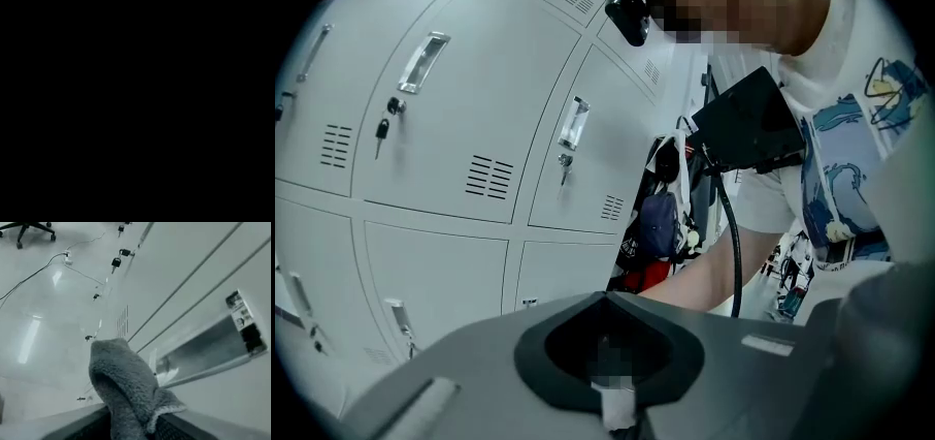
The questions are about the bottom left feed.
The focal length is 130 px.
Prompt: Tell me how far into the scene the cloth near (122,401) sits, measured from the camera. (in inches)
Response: ~3.5 inches

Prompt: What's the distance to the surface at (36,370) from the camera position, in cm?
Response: ~60.5 centimeters

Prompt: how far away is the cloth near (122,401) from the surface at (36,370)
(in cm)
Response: ~75.3 centimeters

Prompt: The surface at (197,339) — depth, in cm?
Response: ~9.5 centimeters

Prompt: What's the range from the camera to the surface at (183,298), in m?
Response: ~0.118 meters

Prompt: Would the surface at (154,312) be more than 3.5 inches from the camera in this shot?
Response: yes

